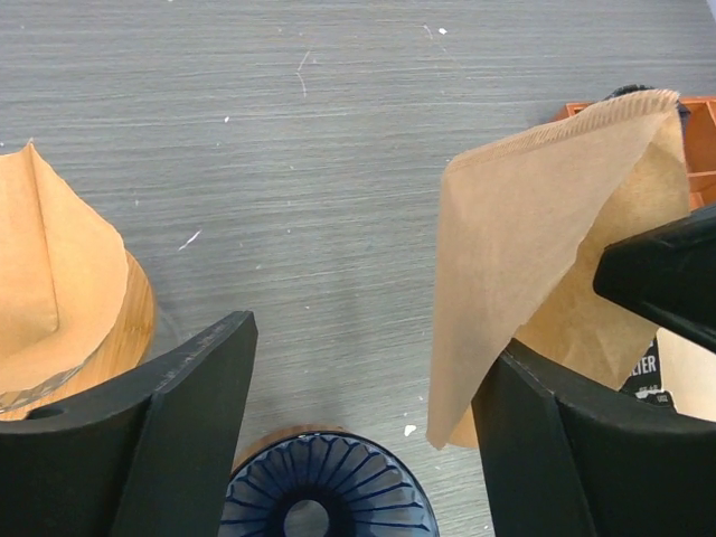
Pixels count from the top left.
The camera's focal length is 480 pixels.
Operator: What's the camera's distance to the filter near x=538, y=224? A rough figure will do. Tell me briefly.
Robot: 11 centimeters.
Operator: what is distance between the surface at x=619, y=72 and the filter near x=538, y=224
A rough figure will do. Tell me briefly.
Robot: I'd say 57 centimeters.
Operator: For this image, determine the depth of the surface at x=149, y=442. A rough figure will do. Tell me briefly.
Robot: About 8 centimeters.
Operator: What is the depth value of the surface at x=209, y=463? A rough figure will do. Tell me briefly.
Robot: The surface at x=209, y=463 sits about 11 centimeters away.
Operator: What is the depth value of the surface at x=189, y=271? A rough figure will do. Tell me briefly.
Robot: It's roughly 40 centimeters from the lens.
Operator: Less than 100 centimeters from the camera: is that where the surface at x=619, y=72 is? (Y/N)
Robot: Y
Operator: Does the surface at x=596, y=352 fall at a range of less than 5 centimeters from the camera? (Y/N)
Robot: N
